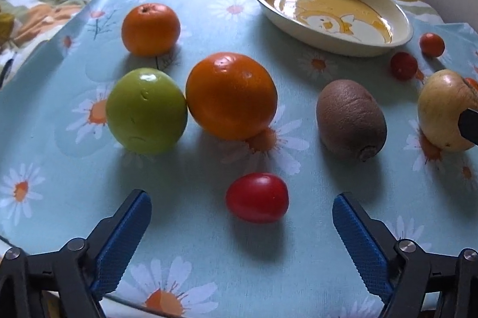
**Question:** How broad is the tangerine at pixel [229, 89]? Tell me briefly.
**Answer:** 5.4 cm wide.

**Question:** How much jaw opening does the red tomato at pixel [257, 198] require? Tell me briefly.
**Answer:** Approximately 3.4 cm.

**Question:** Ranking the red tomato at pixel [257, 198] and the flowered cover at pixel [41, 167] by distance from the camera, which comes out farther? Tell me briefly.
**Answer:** That's the flowered cover.

